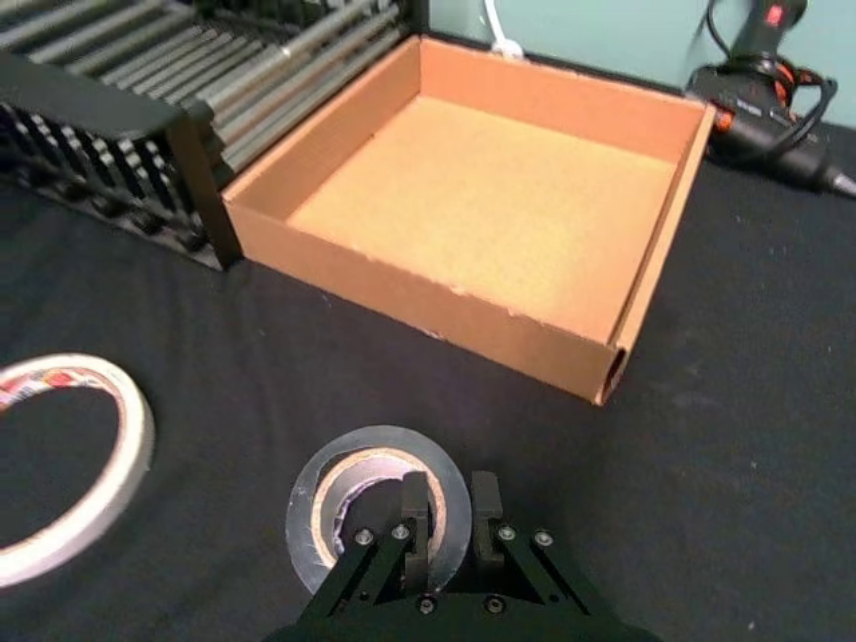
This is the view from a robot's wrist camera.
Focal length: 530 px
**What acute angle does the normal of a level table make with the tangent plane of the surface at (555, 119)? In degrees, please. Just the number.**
5

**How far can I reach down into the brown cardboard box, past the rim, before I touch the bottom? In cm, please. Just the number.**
3.8

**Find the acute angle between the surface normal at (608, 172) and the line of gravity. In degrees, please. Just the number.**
0

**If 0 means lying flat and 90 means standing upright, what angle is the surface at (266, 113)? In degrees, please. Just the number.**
87

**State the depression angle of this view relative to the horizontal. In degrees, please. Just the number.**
50

